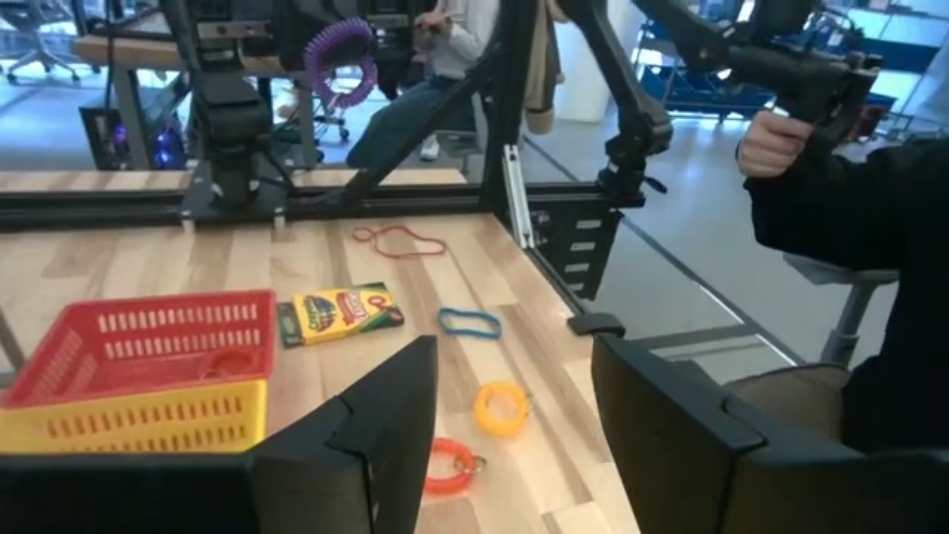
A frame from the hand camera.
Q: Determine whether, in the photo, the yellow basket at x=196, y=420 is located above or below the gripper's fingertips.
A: below
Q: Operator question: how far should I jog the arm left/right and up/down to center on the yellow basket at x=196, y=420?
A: 8.0 inches left, 6.0 inches down
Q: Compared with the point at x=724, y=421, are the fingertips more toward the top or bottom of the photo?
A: top
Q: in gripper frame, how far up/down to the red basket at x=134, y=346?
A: 5.5 inches down
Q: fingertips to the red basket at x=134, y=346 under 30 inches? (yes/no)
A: yes
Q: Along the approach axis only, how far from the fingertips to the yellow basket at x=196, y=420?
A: 6.8 inches
